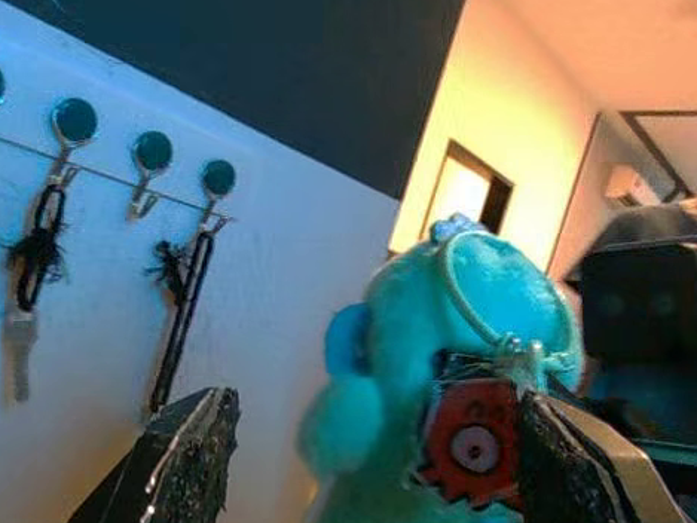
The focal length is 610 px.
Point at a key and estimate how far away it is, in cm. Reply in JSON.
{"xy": [18, 323], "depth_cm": 26.7}
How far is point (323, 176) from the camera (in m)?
0.39
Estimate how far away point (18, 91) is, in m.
0.25
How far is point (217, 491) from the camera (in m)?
0.10
